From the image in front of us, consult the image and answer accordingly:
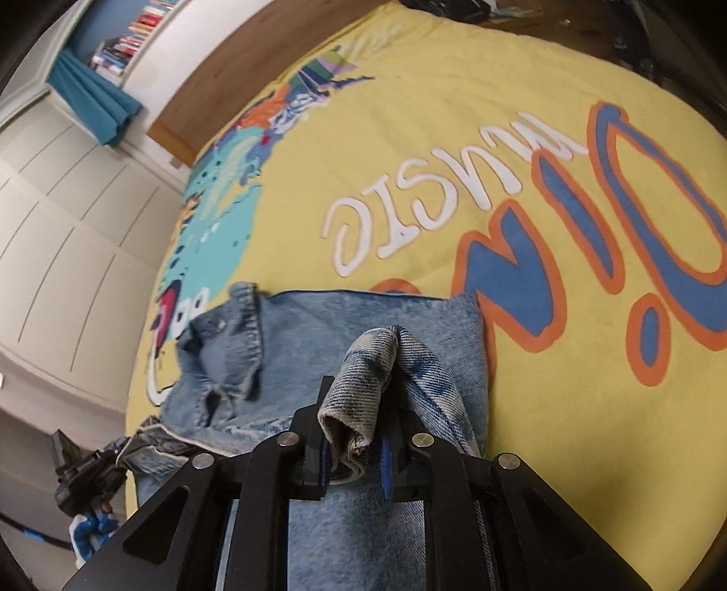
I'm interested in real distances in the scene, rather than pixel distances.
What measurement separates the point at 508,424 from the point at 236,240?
474 millimetres

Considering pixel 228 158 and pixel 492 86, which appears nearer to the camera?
pixel 492 86

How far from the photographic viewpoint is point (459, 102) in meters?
0.284

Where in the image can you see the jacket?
(363, 327)

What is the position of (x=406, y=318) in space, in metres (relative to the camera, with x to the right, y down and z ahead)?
(0.033, 0.006, 0.190)

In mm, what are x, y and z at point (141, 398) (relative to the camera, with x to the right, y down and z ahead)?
(-514, 211, 489)

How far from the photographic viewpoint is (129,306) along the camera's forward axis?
3.405 feet

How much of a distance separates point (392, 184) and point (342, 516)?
11.55 inches

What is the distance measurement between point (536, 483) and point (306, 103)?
990mm

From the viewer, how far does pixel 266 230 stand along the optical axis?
1.288 ft

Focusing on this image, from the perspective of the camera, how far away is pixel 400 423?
86mm

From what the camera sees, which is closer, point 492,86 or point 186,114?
point 492,86

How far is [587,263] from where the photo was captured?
0.135 meters

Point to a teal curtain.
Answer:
(91, 100)

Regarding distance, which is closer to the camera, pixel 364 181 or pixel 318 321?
pixel 318 321

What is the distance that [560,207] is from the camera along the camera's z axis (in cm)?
15.9

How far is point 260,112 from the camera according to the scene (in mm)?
884

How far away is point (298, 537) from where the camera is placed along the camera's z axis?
12.6 centimetres

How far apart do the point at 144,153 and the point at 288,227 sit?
183.2 centimetres
